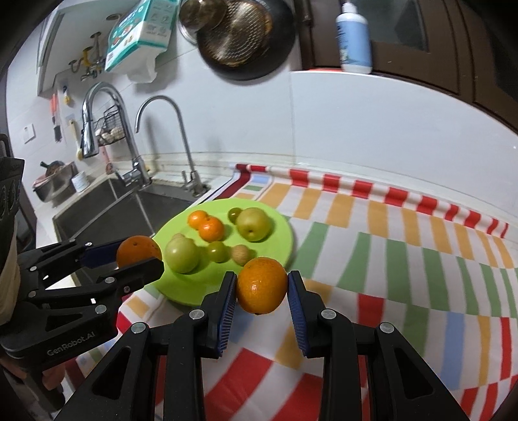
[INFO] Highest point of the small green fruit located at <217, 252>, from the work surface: 1.1 inches.
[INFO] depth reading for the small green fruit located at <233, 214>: 12.6 inches.
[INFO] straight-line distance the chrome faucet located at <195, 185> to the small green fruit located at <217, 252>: 10.1 inches.
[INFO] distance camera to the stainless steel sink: 19.5 inches.
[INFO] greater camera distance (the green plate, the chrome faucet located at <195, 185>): The chrome faucet.
